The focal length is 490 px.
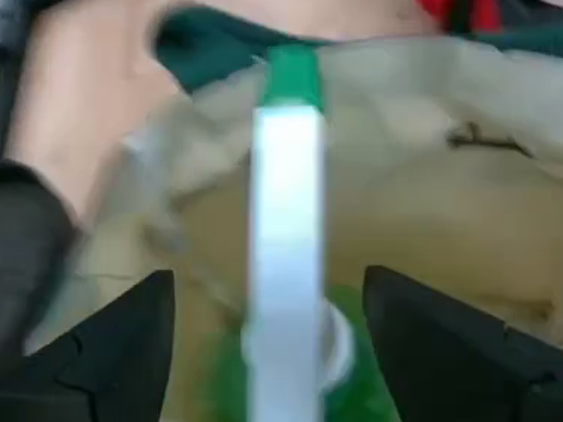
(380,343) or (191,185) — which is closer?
(380,343)

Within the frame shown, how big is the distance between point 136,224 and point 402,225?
3.43 inches

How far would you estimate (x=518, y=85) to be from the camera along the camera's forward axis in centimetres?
14.0

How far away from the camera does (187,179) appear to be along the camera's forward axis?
0.522 ft

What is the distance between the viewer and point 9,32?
0.472m

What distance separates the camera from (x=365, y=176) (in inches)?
6.32

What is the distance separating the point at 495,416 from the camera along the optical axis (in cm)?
6.8

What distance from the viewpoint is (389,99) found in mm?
151

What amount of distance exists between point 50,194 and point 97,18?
0.996 feet

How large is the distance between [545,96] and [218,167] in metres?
0.095

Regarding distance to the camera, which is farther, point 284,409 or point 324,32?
point 324,32

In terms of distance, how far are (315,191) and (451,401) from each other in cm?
4.4

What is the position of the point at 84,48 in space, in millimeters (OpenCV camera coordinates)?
(-189, -157, 441)

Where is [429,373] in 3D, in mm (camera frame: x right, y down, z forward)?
(24, 27, 83)

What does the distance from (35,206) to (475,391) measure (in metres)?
0.224

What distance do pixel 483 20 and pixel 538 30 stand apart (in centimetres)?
3.1

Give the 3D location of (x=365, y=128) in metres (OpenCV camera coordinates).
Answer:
(0.025, -0.026, 0.154)

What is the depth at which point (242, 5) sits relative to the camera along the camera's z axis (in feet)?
1.319

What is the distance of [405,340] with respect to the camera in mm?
91

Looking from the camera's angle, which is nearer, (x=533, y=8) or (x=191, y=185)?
(x=191, y=185)

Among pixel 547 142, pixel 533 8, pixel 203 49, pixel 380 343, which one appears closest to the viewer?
pixel 380 343

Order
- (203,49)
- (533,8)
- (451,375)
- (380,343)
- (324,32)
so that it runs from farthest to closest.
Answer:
(324,32) → (533,8) → (203,49) → (380,343) → (451,375)

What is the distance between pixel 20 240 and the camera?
0.224 metres
